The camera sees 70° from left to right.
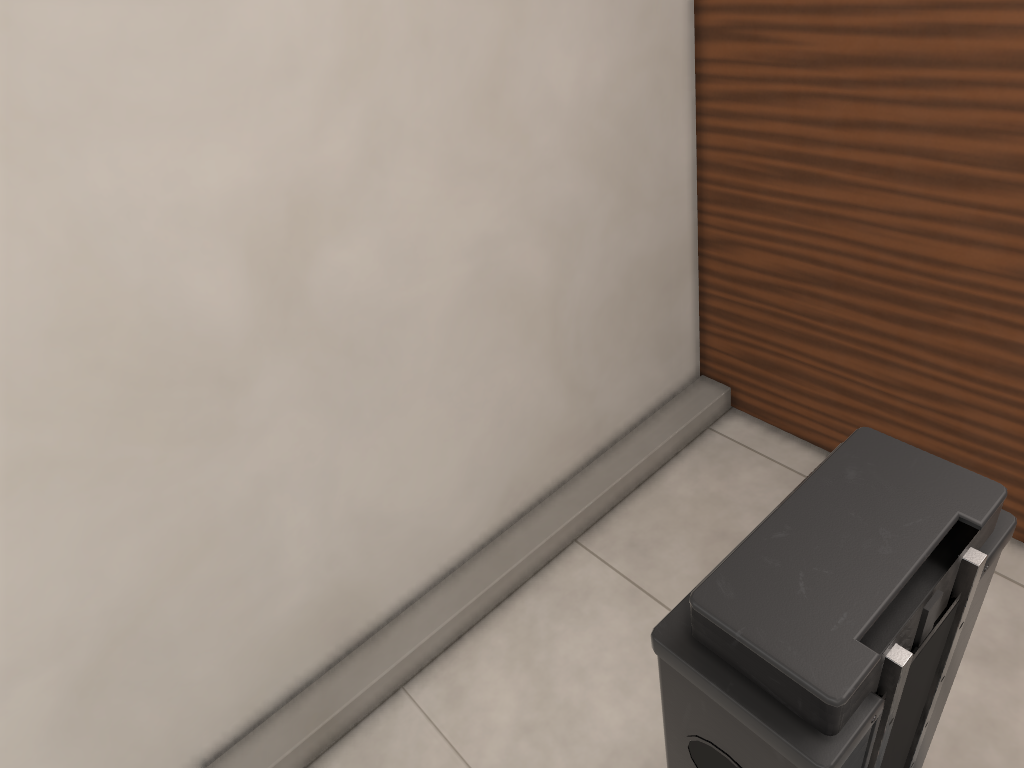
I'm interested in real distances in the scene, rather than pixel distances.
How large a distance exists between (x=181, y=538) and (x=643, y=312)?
109.0 centimetres

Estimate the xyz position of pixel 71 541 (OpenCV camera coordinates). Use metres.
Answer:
(-0.624, 0.223, 1.035)

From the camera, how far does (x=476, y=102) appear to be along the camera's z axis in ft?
3.932

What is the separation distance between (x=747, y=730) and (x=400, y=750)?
116.6 cm

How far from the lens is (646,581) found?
1.591m

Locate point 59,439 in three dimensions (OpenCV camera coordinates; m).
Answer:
(-0.602, 0.074, 0.972)

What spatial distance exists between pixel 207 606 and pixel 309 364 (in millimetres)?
449

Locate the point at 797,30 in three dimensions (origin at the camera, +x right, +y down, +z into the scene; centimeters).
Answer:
(51.3, -63.5, 131.3)

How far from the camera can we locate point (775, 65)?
1379mm

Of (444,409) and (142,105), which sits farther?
(444,409)

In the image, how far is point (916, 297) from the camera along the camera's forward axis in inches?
55.24

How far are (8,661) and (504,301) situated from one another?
969 millimetres

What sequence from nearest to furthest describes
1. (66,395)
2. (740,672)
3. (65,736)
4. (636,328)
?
(740,672), (66,395), (65,736), (636,328)

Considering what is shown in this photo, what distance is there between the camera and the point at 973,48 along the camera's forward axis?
1.121 metres

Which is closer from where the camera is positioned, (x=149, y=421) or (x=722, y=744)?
(x=722, y=744)

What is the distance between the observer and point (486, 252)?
1.335 meters

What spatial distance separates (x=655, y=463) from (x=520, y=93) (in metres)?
0.968

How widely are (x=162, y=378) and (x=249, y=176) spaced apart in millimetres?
309

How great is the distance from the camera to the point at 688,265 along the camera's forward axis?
177.0cm

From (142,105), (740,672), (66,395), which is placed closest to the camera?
(740,672)

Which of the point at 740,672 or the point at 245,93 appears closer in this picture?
the point at 740,672

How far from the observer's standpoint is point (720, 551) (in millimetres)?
1619

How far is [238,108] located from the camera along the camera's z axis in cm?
96.1
